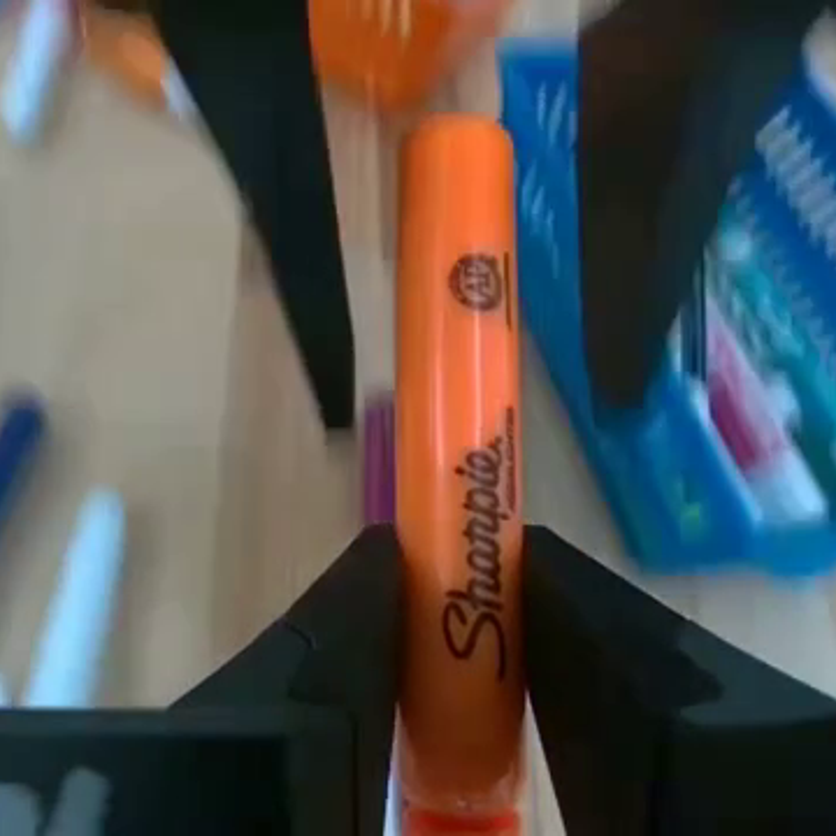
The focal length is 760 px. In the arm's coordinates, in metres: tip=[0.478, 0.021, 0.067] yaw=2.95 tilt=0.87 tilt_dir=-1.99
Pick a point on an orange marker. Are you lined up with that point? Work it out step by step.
Orange marker: pixel (458, 419)
Spot straight below the gripper: (461, 551)
Offset right in the picture ~ -0.006 m
Offset up in the picture ~ 0.011 m
Picture right, in the arm's axes = (cos(yaw), sin(yaw)) = (cos(2.95), sin(2.95)) = (-0.982, 0.190)
Picture up, in the arm's axes = (-sin(yaw), cos(yaw)) = (-0.190, -0.982)
Move = offset right * picture right + offset up * picture up = -0.006 * (-0.982, 0.190) + 0.011 * (-0.190, -0.982) = (0.004, -0.012) m
Goal = tip + move = (0.478, 0.021) + (0.004, -0.012) = (0.482, 0.009) m
Distance to move = sqrt(0.004**2 + (-0.012)**2) = 0.013 m
Lined up (within 0.02 m)? 0.013 < 0.02, so yes
